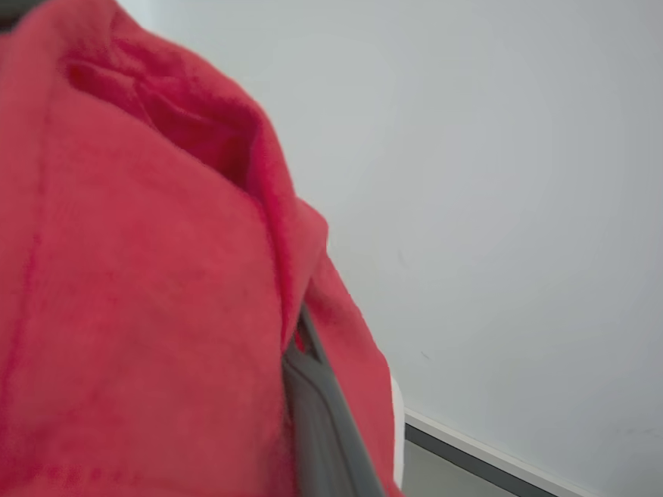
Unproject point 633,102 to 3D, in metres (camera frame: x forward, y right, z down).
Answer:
(0.448, 0.325, -0.157)

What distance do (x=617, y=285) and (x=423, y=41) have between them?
400 millimetres

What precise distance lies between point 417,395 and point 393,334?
127 millimetres

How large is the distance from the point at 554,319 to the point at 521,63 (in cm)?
33.6

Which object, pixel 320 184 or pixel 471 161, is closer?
pixel 471 161

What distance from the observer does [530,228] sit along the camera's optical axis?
0.535 m

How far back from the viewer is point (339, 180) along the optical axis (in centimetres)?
65.9

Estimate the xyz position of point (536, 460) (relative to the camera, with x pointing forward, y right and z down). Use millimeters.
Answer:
(616, 333, 345)

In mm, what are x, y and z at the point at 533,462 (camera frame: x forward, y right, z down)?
(620, 331, 351)

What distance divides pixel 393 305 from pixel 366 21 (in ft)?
1.455

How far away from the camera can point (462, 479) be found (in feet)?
2.072

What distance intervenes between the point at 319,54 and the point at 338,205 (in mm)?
239

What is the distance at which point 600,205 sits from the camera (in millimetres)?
488

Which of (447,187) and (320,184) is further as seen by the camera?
(320,184)

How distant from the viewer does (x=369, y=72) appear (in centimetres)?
58.3

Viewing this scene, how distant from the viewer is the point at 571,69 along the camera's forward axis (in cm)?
46.9

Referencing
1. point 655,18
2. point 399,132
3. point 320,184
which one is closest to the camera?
point 655,18

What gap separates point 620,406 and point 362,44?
0.625m

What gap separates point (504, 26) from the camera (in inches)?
19.23

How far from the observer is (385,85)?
0.577 meters

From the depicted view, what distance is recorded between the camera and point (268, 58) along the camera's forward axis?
66.2cm

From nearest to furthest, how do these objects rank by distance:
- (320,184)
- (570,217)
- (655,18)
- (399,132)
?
(655,18) → (570,217) → (399,132) → (320,184)
